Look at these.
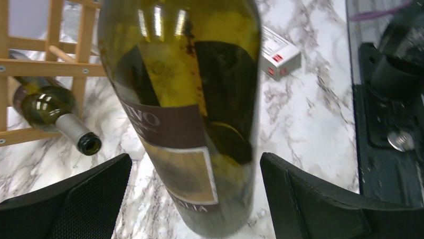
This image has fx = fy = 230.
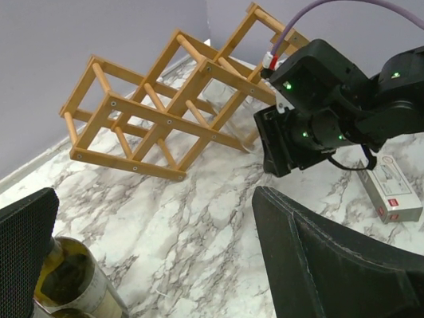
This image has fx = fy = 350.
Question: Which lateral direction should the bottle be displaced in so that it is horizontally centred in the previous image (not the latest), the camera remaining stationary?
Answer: right

